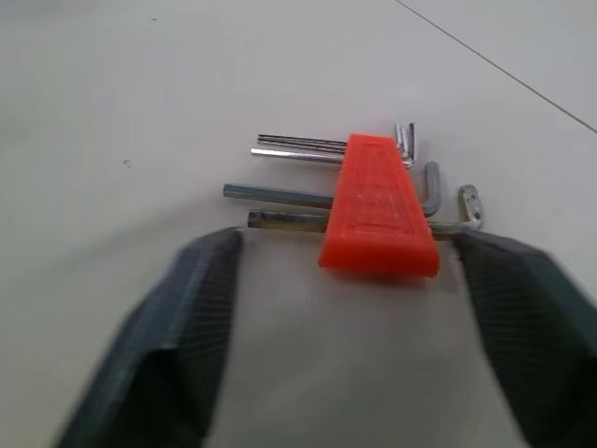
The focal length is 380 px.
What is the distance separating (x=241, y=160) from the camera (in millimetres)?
114

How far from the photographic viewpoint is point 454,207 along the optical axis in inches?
4.28

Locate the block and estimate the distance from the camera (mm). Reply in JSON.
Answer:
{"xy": [378, 207], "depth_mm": 94}

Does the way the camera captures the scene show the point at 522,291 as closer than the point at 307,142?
Yes

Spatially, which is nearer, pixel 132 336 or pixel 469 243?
pixel 132 336

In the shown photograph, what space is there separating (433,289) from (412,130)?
0.181ft

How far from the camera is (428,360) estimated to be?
0.271 feet

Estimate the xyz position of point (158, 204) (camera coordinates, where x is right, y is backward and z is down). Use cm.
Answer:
(-3.8, -10.4, -0.5)

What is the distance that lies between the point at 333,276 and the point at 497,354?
0.039 metres

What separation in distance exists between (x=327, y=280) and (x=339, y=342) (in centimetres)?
1.6

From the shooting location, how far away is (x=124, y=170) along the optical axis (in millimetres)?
109

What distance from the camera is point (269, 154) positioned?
11.6 centimetres

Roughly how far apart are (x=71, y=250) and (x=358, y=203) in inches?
2.85

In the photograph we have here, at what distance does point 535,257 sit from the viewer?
75 mm

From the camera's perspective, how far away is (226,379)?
3.09 inches

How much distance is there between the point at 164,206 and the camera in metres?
0.103

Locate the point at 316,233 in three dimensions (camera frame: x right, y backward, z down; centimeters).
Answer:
(0.5, -10.4, 0.3)

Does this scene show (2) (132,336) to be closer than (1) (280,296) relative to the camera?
Yes
